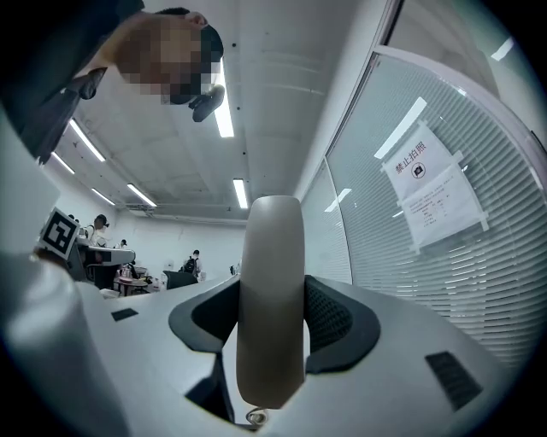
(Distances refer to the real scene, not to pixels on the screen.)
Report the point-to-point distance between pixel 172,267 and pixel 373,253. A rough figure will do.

around 546 cm

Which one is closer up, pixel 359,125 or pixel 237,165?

pixel 359,125

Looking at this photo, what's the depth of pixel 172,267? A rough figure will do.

around 369 cm

